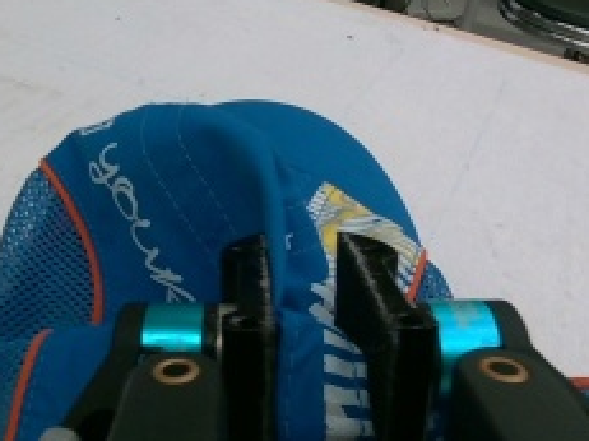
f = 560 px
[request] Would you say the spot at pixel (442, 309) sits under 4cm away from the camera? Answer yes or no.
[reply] no
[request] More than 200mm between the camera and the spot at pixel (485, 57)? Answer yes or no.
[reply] yes
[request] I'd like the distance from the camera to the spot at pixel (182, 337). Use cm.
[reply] approximately 7.8cm
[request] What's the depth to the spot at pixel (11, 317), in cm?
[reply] approximately 14.8cm
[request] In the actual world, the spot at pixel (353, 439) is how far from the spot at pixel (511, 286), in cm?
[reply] approximately 16.4cm
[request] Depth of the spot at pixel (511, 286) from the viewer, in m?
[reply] approximately 0.230m
